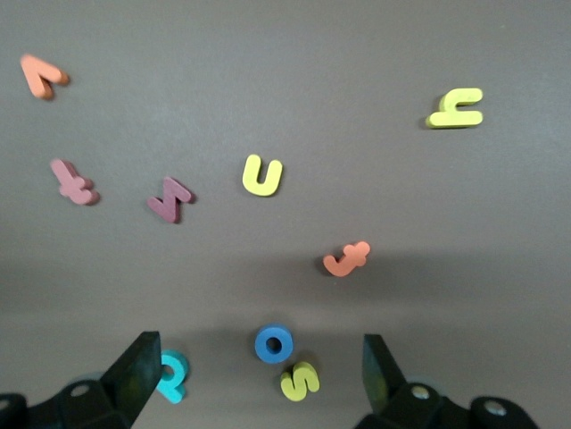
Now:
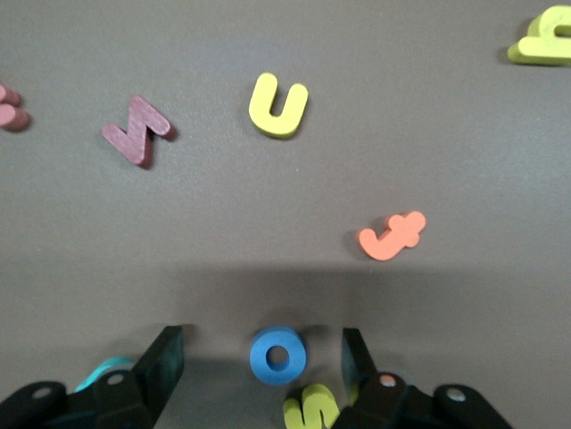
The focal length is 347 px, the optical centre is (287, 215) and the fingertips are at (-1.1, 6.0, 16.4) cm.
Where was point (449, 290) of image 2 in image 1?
[390, 292]
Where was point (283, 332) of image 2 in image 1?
[276, 328]
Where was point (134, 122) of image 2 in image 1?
[167, 195]
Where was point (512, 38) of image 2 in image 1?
[428, 110]
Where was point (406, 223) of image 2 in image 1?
[356, 250]
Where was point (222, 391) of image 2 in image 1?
[238, 368]
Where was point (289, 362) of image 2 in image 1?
[282, 347]
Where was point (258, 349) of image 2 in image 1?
[260, 341]
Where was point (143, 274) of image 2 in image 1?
[180, 294]
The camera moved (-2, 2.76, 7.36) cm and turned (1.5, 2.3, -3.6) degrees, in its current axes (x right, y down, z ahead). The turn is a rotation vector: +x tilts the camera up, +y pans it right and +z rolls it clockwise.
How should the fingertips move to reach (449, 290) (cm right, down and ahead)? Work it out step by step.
Match in image 1: (390, 292)
Lens distortion: small
Without the rotation = (390, 292) rotated by (-1.5, -2.3, 3.6) degrees = (370, 307)
Parallax in x = 370 − 449 = -79 px
Pixels from centre = 370 − 287 = 83 px
Depth = (focal length × move right − pixels from centre × move ahead) ÷ parallax = (347 × (-2) − 83 × 7.36) ÷ (-79) = (-694 − 610.88) ÷ (-79) = -1304.88 ÷ (-79) = 16.5 cm
Right of the camera = (x − centre x) × depth ÷ focal length = (449 − 287) × 16.5 ÷ 347 = 7.7 cm
Down from the camera = (y − centre y) × depth ÷ focal length = (290 − 215) × 16.5 ÷ 347 = 3.6 cm
From the fingertips = (right, down, depth) − fingertips = (7.7, 3.6, 16.5) − (-1.1, 6.0, 16.4) = (8.8, -2.4, 0.1) cm
Would the fingertips close on that exact spot? no
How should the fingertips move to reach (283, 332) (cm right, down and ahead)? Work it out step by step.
Match in image 1: (276, 328)
Lens distortion: small
Without the rotation = (276, 328) rotated by (-1.5, -2.3, 3.6) degrees = (254, 337)
Parallax in x = 254 − 283 = -29 px
Pixels from centre = 254 − 287 = -33 px
Depth = (focal length × move right − pixels from centre × move ahead) ÷ parallax = (347 × (-2) − (-33) × 7.36) ÷ (-29) = (-694 − (-242.88)) ÷ (-29) = -451.12 ÷ (-29) = 15.6 cm
Right of the camera = (x − centre x) × depth ÷ focal length = (283 − 287) × 15.6 ÷ 347 = -0.2 cm
Down from the camera = (y − centre y) × depth ÷ focal length = (332 − 215) × 15.6 ÷ 347 = 5.3 cm
From the fingertips = (right, down, depth) − fingertips = (-0.2, 5.3, 15.6) − (-1.1, 6.0, 16.4) = (0.9, -0.7, -0.8) cm
Would the fingertips close on that exact spot? yes
